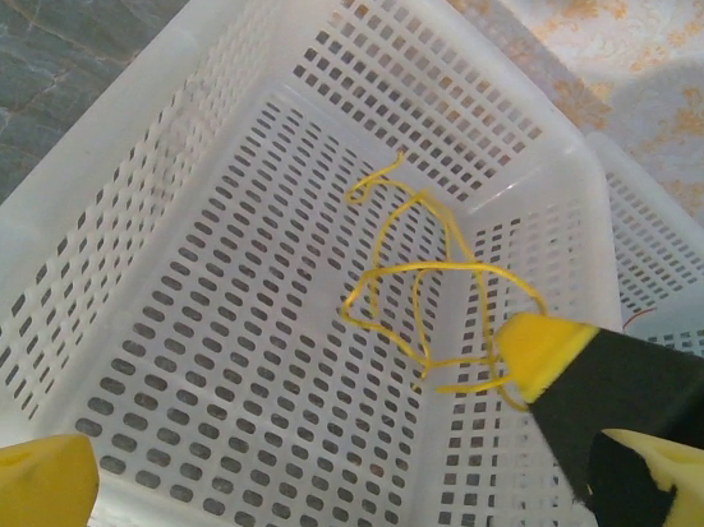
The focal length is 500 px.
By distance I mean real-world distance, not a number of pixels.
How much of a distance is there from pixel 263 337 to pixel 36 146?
0.15 m

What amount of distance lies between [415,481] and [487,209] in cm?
20.9

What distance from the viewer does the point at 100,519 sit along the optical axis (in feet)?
0.57

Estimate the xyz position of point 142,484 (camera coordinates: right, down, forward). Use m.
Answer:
(-0.087, 0.092, 0.203)

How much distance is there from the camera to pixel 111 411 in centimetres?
20.6

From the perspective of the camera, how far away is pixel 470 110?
352mm

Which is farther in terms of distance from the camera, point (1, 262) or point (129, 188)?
point (129, 188)

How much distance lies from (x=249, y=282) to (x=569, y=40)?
1.012 ft

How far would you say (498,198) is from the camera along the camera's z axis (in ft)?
1.27

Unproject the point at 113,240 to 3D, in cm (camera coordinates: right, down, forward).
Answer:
(-9.1, -0.9, 18.7)

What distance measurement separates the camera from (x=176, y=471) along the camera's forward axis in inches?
8.34

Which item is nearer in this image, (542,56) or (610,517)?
(610,517)

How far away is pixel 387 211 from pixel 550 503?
20.7 cm

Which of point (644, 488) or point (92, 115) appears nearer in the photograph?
point (644, 488)

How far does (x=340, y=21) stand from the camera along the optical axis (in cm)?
32.1

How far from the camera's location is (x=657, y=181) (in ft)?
1.53

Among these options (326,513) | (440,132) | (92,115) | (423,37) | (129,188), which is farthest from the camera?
(440,132)

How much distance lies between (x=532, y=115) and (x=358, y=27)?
0.13m

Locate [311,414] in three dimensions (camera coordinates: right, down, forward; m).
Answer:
(-0.022, 0.079, 0.262)

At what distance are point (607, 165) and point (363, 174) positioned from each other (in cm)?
20.4

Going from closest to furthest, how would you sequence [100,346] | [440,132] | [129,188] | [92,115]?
[92,115], [129,188], [100,346], [440,132]

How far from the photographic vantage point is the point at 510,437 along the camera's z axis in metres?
0.27

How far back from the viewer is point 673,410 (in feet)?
0.48
